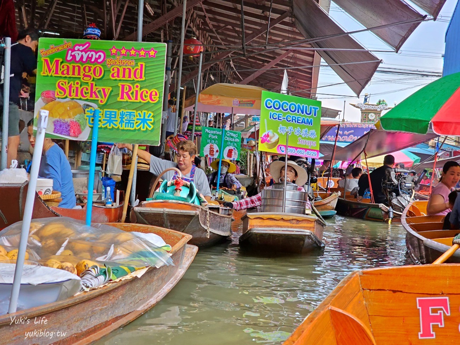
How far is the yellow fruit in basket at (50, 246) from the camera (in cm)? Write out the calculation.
Edge pixels: (41, 247), (58, 247)
Real size ≈ 12.1 cm
Apparent size = 58 - 41 = 17 px
Focal length ≈ 440 px
Depth = focal length * real size / apparent size = 440 * 12.1 / 17 = 313.2 cm
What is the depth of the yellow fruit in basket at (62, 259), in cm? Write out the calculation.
Edge pixels: (49, 256), (78, 261)
Real size ≈ 20.0 cm
Apparent size = sqrt((78 - 49)^2 + (261 - 256)^2) = 29 px
Depth = focal length * real size / apparent size = 440 * 20.0 / 29 = 303.4 cm
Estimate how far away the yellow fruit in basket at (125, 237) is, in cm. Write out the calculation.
Edge pixels: (116, 240), (131, 233)
Real size ≈ 12.8 cm
Apparent size = sqrt((131 - 116)^2 + (240 - 233)^2) = 17 px
Depth = focal length * real size / apparent size = 440 * 12.8 / 17 = 331.3 cm
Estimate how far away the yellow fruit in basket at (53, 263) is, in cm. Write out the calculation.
Edge pixels: (45, 262), (60, 264)
Real size ≈ 9.2 cm
Apparent size = sqrt((60 - 45)^2 + (264 - 262)^2) = 15 px
Depth = focal length * real size / apparent size = 440 * 9.2 / 15 = 269.9 cm
